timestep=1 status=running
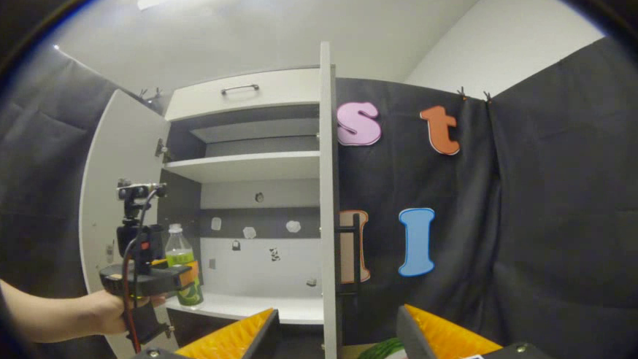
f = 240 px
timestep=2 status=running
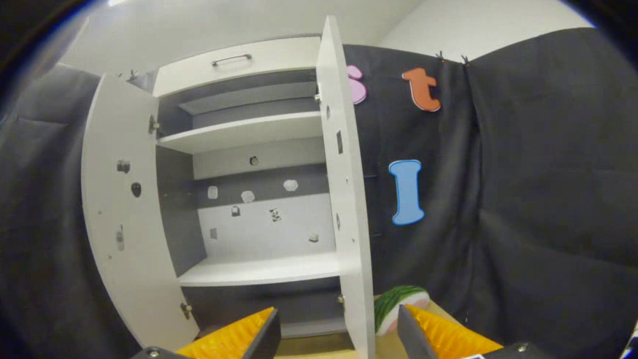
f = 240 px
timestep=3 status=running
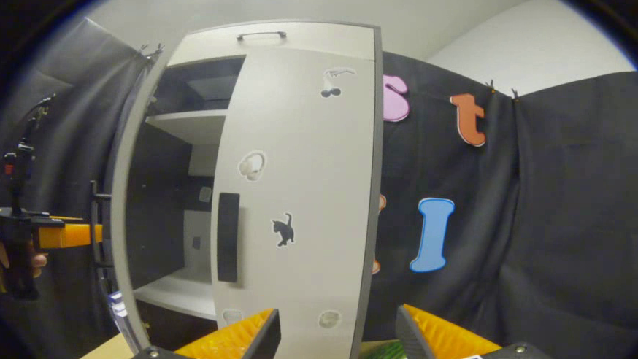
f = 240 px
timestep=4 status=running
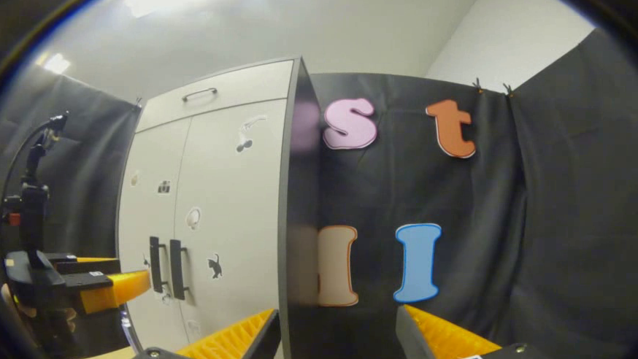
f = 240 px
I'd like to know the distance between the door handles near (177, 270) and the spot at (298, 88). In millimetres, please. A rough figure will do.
545
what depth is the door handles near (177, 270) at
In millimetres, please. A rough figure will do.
417
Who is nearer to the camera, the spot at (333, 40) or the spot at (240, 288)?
spot at (240, 288)
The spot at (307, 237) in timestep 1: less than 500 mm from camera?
no
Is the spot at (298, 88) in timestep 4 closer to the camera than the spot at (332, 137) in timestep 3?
no
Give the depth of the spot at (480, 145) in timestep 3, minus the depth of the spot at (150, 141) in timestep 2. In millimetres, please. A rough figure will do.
290
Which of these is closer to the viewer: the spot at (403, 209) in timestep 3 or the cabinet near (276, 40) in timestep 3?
cabinet near (276, 40) in timestep 3
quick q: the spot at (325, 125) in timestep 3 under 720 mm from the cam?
yes
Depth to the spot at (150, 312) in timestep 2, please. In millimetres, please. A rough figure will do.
347
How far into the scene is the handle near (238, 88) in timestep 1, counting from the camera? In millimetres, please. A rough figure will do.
623
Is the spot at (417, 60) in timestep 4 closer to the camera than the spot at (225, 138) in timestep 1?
no
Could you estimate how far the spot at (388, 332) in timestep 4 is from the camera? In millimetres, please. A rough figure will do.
639
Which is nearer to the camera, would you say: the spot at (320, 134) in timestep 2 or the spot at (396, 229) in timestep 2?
spot at (320, 134) in timestep 2
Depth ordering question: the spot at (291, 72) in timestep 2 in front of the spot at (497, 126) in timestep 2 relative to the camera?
yes
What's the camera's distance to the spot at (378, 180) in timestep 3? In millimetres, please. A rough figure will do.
401
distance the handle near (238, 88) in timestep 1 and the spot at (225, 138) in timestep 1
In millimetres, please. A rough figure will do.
272
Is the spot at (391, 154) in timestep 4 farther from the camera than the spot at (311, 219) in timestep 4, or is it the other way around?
spot at (391, 154) in timestep 4
